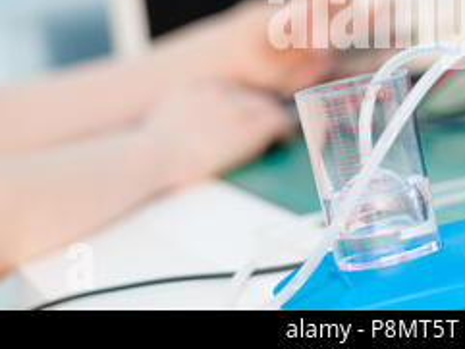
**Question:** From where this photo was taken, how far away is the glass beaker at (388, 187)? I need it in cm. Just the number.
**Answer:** 55.4

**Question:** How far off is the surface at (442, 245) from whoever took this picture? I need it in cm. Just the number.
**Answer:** 55.1

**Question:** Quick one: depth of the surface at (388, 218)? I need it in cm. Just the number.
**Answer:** 55.1

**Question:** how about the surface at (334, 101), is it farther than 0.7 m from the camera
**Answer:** no

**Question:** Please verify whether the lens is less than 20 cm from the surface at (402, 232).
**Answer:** no

